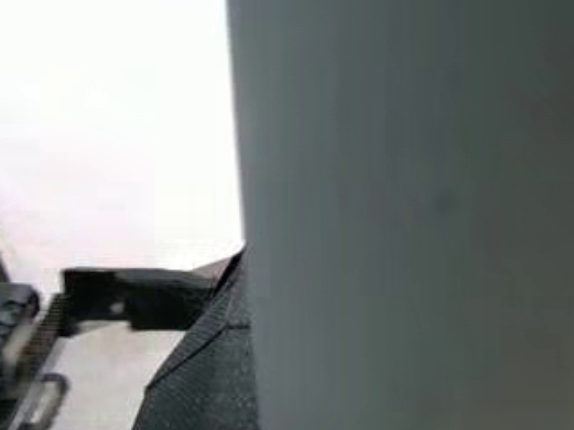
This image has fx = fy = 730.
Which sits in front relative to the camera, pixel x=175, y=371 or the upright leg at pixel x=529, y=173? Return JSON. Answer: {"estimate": "upright leg at pixel x=529, y=173"}
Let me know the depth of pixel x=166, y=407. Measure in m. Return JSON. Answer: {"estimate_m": 0.072}
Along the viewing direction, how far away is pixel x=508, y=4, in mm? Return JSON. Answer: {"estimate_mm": 39}
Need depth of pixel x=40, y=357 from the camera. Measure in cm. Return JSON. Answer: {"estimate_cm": 26.2}
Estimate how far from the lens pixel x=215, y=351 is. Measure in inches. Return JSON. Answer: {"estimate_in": 3.0}
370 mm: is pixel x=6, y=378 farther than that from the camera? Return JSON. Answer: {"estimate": false}
